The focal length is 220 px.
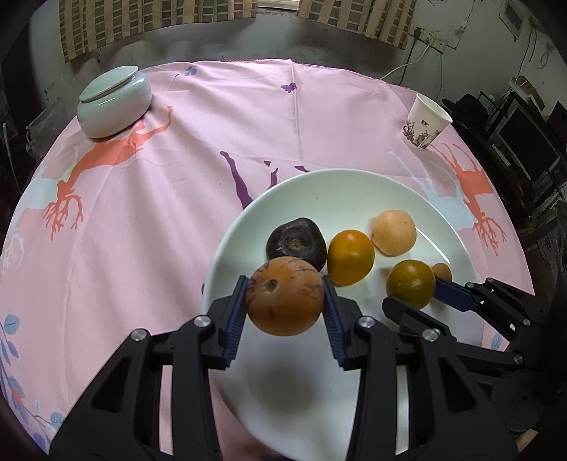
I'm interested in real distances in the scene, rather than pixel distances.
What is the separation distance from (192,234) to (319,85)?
364 mm

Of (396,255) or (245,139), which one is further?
(245,139)

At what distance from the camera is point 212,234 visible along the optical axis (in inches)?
7.19

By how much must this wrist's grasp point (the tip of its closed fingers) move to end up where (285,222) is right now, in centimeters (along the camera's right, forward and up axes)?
(0.2, 4.5, 3.7)

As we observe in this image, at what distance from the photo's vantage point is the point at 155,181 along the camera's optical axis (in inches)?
7.83

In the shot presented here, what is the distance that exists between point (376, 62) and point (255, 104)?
0.88m

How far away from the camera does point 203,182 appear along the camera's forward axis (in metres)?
0.21

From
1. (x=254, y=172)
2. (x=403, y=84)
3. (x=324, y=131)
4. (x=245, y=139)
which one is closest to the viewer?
(x=254, y=172)

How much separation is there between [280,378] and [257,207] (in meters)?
0.13

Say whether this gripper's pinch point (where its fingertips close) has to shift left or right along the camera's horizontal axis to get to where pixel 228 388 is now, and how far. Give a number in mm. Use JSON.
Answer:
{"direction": "left", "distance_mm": 33}

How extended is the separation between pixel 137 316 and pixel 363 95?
49.4 centimetres

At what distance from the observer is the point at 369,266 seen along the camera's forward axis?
154 millimetres

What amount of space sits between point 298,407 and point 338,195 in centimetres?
18.3

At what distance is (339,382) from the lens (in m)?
0.13

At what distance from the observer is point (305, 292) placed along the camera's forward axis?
95mm

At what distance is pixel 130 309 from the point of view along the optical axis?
13.7 cm

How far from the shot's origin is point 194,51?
65.4 cm

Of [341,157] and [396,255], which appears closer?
[396,255]

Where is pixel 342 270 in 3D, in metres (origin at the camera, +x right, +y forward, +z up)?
(0.043, 0.152, -0.033)

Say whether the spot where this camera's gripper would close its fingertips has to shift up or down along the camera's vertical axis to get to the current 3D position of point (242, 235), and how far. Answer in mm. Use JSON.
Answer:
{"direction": "up", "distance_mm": 27}

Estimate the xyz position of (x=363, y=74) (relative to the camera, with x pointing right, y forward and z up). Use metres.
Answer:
(0.384, 0.809, 0.720)

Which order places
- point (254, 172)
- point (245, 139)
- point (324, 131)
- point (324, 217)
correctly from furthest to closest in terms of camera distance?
point (324, 131)
point (245, 139)
point (254, 172)
point (324, 217)

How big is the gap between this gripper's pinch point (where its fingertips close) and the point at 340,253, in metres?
0.05

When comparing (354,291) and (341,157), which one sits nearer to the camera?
(354,291)

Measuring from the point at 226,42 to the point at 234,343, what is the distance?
40.06 inches

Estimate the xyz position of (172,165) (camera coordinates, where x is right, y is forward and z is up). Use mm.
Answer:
(-126, 218, 68)

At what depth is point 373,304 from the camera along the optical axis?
6.48 inches
